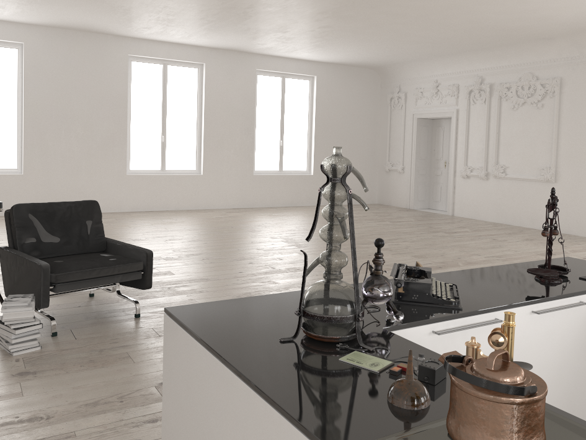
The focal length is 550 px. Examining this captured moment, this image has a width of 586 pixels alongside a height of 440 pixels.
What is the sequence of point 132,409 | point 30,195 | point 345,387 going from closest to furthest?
1. point 345,387
2. point 132,409
3. point 30,195

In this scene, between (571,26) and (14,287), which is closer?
(14,287)

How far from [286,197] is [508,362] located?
13262mm

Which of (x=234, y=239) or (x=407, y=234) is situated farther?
(x=407, y=234)

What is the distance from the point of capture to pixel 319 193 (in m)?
1.84

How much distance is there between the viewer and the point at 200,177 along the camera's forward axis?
42.6 feet

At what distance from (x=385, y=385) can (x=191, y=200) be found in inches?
462

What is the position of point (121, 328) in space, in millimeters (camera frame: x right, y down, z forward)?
(-1410, 888, 4610)

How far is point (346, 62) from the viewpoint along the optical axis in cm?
1413

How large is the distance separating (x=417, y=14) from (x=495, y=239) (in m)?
4.19

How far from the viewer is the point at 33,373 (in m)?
3.70

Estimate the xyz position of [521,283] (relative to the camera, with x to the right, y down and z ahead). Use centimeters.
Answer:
(114, 32, 277)

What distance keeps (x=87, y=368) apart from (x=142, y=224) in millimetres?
6818

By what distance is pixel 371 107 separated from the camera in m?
15.3

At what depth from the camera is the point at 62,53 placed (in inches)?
436

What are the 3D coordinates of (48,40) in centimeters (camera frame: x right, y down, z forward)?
(-498, -365, 1092)

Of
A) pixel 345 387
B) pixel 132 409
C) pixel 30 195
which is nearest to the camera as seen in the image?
pixel 345 387

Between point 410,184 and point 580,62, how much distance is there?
5305 mm

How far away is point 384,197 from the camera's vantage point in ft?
51.0

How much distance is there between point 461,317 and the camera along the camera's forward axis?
88.9 inches

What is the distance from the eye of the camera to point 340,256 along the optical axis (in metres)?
1.86

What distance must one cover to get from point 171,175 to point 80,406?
9.71 meters

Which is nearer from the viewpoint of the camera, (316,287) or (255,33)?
(316,287)
